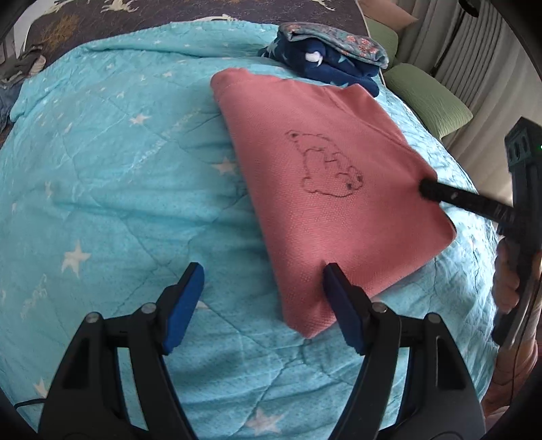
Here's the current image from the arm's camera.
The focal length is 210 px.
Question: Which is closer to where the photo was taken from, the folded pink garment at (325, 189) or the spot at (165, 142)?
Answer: The nearer one is the folded pink garment at (325, 189).

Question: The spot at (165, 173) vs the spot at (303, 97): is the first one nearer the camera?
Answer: Yes.

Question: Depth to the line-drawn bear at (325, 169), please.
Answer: Roughly 14.0 centimetres.

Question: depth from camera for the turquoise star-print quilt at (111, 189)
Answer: Roughly 12.8 centimetres.

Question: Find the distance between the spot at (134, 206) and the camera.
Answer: It's about 12.4 centimetres away.

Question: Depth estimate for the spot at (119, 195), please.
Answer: Maybe 12.6 centimetres.

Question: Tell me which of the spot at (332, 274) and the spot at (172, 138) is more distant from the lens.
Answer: Farther: the spot at (172, 138)

